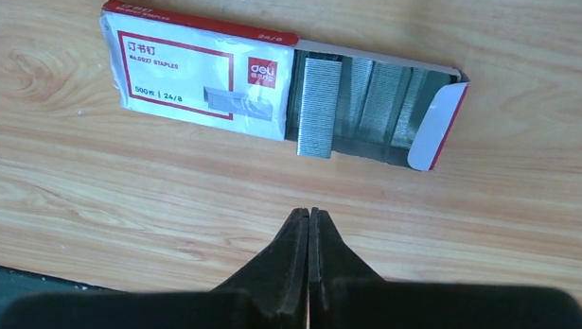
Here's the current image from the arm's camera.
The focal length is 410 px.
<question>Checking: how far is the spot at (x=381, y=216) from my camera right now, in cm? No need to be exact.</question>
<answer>around 18 cm</answer>
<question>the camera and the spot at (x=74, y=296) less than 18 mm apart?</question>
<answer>no</answer>
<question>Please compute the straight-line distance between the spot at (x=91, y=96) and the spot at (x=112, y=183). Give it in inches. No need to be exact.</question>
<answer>around 2 in</answer>
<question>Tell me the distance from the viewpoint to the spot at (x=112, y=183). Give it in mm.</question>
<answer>around 212 mm</answer>
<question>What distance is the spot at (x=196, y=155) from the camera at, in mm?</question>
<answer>around 186 mm</answer>
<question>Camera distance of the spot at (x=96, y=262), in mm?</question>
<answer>around 265 mm</answer>
